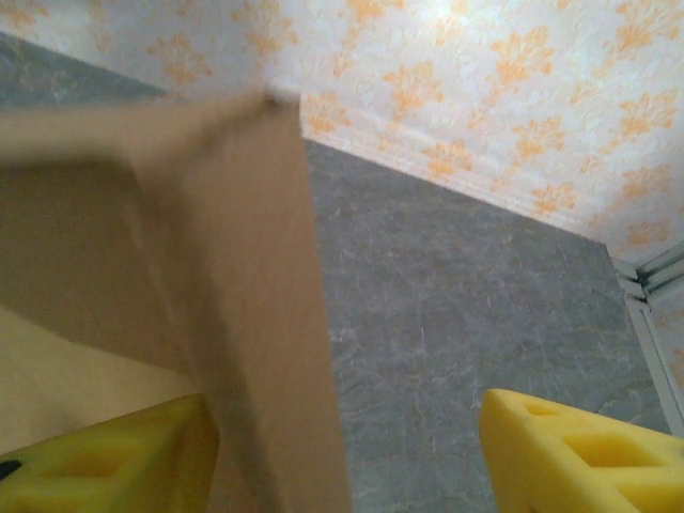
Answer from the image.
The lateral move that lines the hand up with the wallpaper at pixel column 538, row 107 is 18.3 centimetres to the right.
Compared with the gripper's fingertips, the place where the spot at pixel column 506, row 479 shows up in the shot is lower.
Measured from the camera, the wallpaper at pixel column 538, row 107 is 39.8 centimetres away.
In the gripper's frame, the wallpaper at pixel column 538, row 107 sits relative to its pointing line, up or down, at 2.4 centimetres up.
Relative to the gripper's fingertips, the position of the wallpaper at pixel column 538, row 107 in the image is higher.
